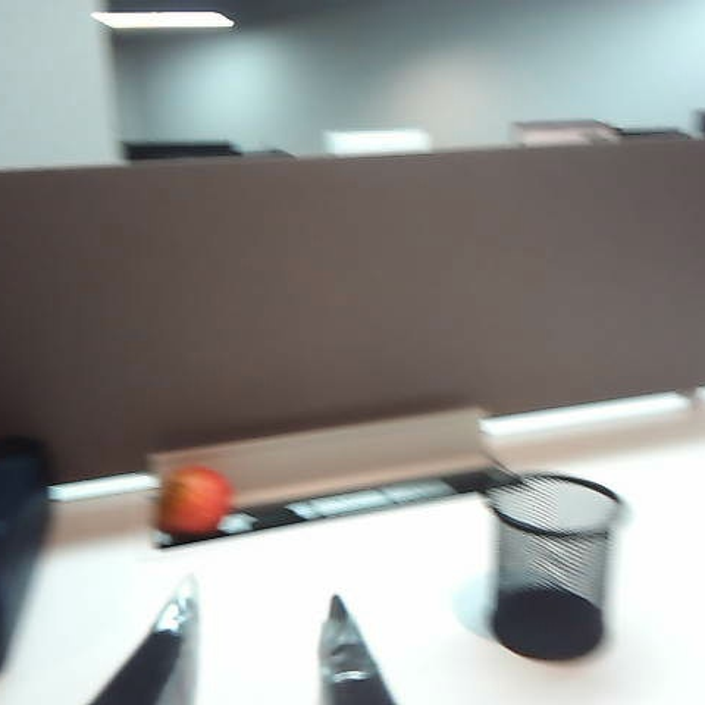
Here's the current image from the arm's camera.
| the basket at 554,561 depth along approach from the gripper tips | 247 mm |
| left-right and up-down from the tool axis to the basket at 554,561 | 154 mm to the right and 244 mm down |
